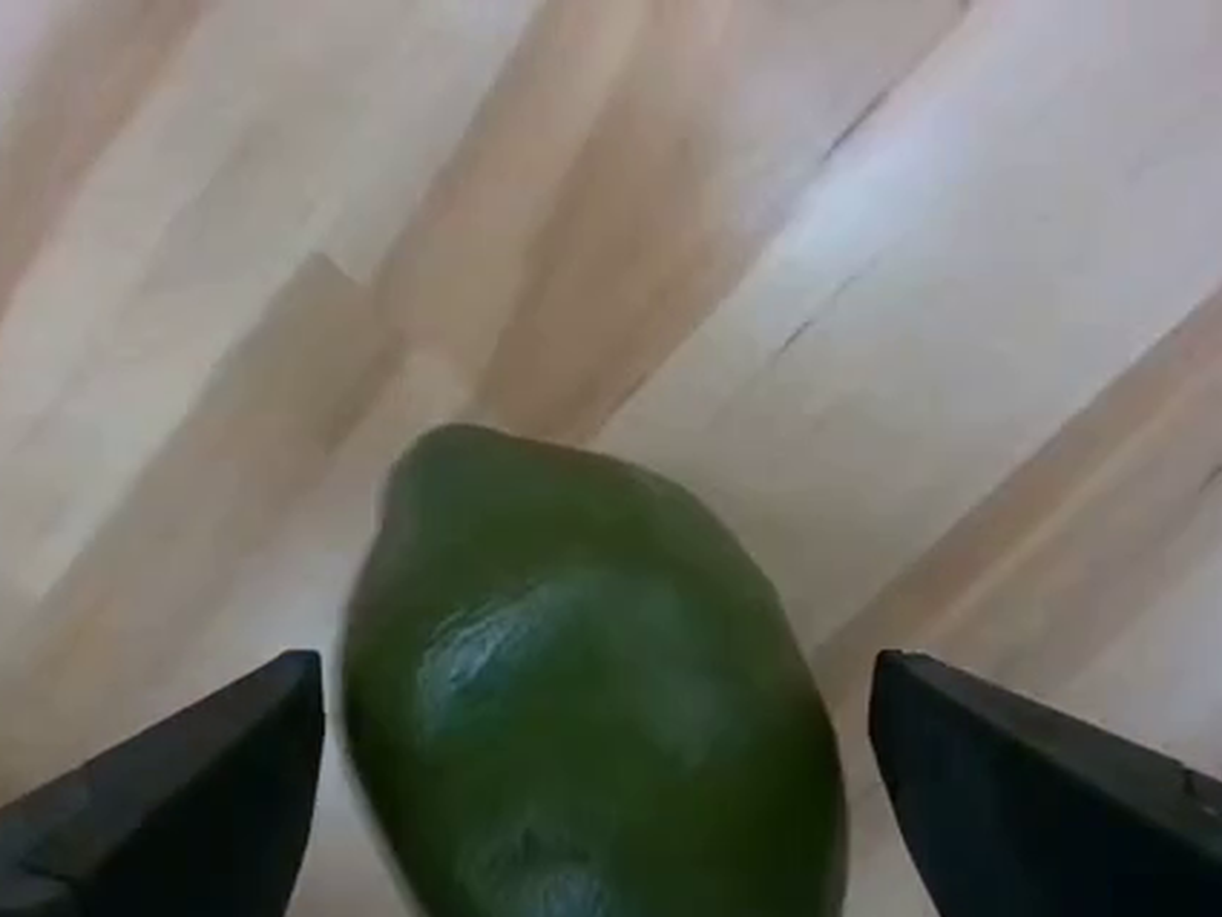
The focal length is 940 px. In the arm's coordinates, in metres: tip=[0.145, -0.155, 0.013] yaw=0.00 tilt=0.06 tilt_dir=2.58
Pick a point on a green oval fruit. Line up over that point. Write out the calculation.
Green oval fruit: pixel (590, 731)
Spot straight below the gripper: (603, 688)
Offset right in the picture ≈ -0.002 m
Offset up in the picture ≈ 0.006 m, ignoring height (the point only appears below the landing spot because of the viewpoint)
Picture right, in the arm's axes = (cos(yaw), sin(yaw)) = (cos(0.00), sin(0.00)) = (1.000, 0.000)
Picture up, in the arm's axes = (-sin(yaw), cos(yaw)) = (0.000, 1.000)
Move = offset right * picture right + offset up * picture up = -0.002 * (1.000, 0.000) + 0.006 * (0.000, 1.000) = (-0.002, 0.006) m
Goal = tip + move = (0.145, -0.155) + (-0.002, 0.006) = (0.143, -0.149) m
Distance to move = sqrt((-0.002)^2 + 0.006^2) = 0.006 m
Already lined up (within 0.02 m)? 0.006 < 0.02, so yes
